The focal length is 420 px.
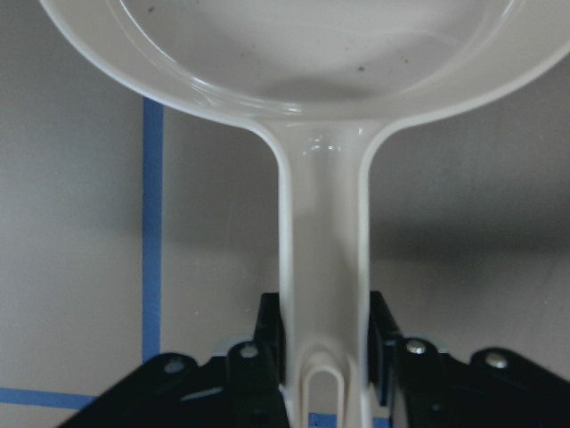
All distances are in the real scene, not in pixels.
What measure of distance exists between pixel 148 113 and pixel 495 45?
0.16 m

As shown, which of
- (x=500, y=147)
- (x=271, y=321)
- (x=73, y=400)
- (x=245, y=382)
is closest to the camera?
(x=245, y=382)

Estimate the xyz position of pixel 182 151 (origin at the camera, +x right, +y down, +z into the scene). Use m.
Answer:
(-0.055, -0.031, 0.206)

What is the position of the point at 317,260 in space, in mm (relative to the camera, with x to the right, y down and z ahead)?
(9, 17, 145)

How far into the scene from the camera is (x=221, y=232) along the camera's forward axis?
214 millimetres

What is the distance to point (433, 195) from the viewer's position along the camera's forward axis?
0.21 m

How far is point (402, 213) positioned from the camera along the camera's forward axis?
0.693ft

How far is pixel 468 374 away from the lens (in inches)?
4.14

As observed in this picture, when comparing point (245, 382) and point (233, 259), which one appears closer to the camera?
point (245, 382)

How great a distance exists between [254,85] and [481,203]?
12.6 centimetres

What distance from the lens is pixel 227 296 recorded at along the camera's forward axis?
220 millimetres

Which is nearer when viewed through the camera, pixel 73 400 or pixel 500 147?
pixel 500 147

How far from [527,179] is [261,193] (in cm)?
13.3

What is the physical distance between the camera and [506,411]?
3.79 inches

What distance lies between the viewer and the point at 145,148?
0.21 metres

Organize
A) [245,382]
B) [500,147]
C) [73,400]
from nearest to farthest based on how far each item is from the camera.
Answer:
[245,382] → [500,147] → [73,400]

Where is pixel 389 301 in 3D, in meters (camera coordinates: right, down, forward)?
(0.051, 0.047, 0.220)

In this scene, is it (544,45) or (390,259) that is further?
(390,259)

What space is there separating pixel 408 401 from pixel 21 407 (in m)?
0.24

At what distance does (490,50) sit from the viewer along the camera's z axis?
6.97 inches

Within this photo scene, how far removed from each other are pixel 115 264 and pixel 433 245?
165mm

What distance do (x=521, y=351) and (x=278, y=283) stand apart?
0.451 ft

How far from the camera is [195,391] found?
0.319 ft
